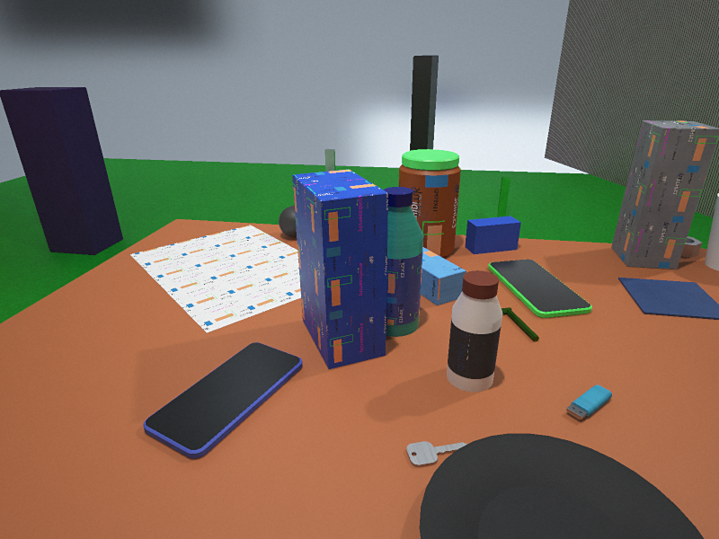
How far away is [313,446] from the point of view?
0.365 metres

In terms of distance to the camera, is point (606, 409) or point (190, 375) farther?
point (190, 375)

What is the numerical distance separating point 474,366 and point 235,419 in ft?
0.698

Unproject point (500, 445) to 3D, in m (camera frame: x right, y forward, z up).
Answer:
(0.106, 0.346, -0.133)

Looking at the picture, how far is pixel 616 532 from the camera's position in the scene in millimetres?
294

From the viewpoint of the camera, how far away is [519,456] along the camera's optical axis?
1.115ft

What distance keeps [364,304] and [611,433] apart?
23.4 cm

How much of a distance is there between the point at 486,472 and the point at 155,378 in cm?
31.4

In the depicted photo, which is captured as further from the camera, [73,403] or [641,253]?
[641,253]

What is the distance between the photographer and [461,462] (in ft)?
1.090

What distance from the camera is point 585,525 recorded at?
0.298 metres

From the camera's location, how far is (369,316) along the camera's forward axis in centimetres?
44.7

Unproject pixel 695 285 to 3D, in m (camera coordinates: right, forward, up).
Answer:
(0.444, 0.606, -0.021)

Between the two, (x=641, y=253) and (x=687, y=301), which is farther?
(x=641, y=253)

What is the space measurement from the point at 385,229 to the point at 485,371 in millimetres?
157

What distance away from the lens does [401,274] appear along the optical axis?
475 millimetres

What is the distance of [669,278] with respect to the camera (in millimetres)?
629
